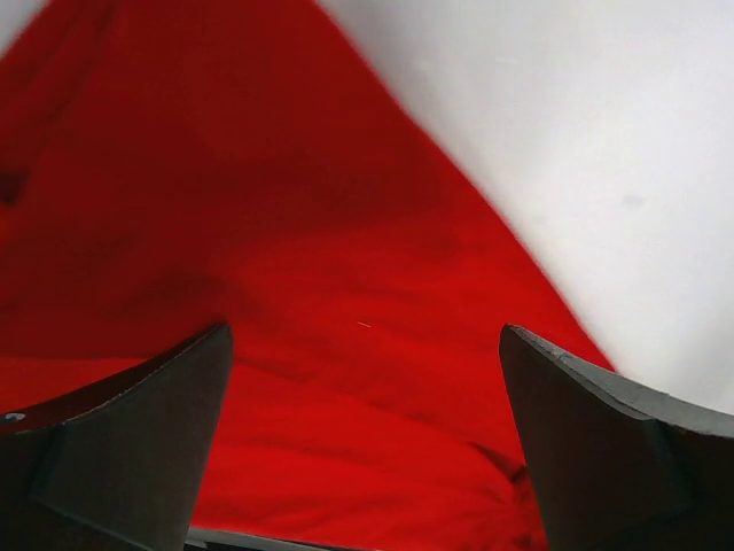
Of the surface at (x=177, y=505) and the surface at (x=685, y=255), the more remote from the camera is the surface at (x=685, y=255).
Of the surface at (x=278, y=242) and the surface at (x=521, y=268), the more remote from the camera is the surface at (x=521, y=268).
Of the surface at (x=343, y=95) and the surface at (x=716, y=148), the more remote from the camera is the surface at (x=716, y=148).
